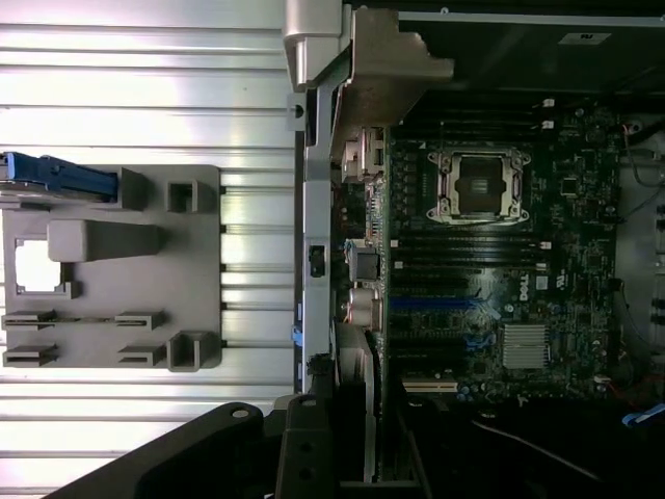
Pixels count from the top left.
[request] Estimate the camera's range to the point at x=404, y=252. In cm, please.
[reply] 40.1 cm
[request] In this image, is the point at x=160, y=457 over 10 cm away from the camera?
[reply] No
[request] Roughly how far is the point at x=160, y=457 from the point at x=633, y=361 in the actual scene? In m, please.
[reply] 0.481 m
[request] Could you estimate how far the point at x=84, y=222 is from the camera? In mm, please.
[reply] 275 mm
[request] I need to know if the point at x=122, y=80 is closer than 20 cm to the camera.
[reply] No
